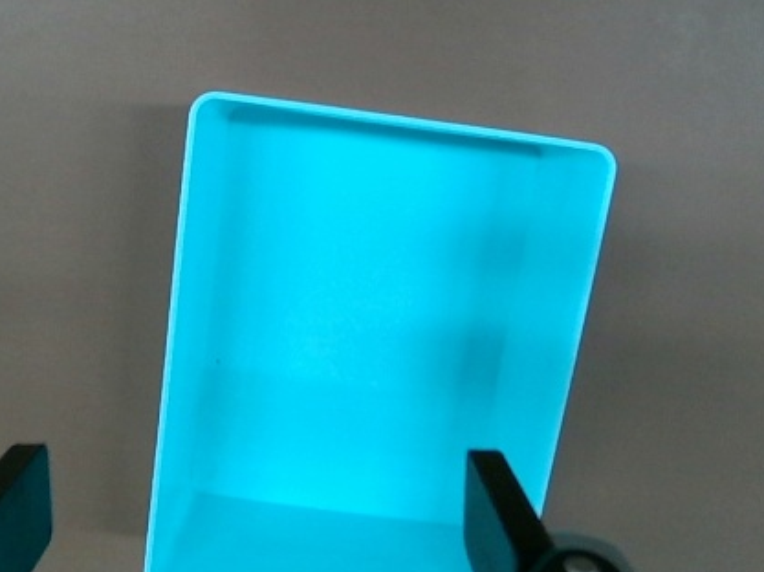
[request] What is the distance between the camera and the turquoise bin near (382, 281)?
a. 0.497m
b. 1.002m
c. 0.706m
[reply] a
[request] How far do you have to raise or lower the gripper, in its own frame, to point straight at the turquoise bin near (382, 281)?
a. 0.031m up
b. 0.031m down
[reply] b
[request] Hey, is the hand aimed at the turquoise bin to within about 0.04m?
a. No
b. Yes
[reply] a
